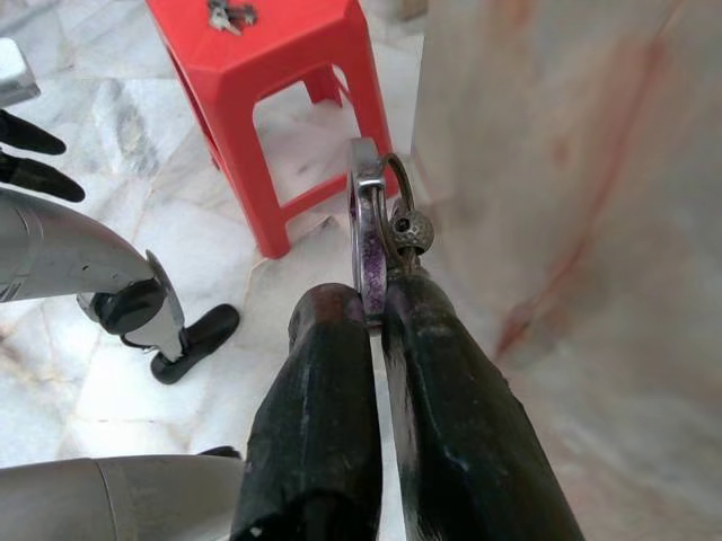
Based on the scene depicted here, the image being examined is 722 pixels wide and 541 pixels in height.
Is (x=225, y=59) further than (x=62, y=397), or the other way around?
(x=62, y=397)

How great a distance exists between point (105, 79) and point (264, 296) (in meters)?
0.795

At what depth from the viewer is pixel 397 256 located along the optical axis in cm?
10.0

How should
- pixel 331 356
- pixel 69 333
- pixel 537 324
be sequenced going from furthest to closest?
pixel 69 333 > pixel 537 324 > pixel 331 356

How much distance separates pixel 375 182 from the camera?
0.098 metres

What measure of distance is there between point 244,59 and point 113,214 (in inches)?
23.73

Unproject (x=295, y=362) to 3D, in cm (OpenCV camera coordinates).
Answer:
(-0.9, 1.4, 6.9)

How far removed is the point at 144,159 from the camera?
3.559 ft

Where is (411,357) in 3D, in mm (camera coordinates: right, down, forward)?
(8, 14, 68)

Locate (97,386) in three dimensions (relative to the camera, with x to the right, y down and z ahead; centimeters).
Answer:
(-49.4, 22.7, 86.7)

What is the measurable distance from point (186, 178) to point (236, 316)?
37.8cm

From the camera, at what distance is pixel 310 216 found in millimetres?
982

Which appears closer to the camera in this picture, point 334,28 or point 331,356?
point 331,356

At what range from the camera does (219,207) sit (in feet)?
3.313

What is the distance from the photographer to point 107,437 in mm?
825

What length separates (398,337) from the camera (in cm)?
7.6

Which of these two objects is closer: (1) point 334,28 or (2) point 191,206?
(1) point 334,28

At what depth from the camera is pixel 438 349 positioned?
68mm

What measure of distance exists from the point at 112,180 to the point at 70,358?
1.375ft

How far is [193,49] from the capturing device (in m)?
0.624

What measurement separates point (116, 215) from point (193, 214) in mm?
179

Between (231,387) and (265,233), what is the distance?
0.293m

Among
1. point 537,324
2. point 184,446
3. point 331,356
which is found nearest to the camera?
point 331,356
